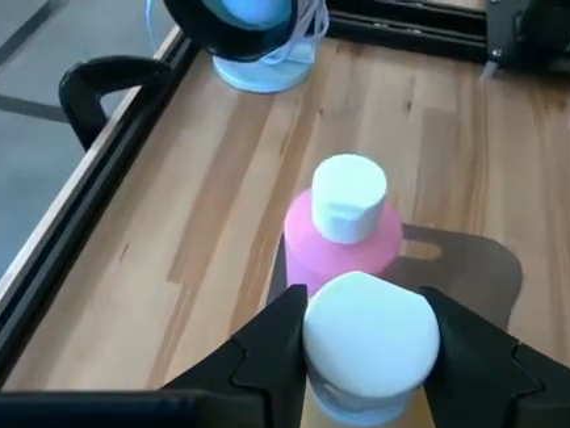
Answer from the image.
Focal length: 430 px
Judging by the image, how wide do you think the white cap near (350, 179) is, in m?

about 0.027 m

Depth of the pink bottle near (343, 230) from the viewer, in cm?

about 16.2 cm

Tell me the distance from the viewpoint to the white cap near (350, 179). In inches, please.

about 6.3 in

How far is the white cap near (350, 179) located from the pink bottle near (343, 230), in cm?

about 1.9 cm

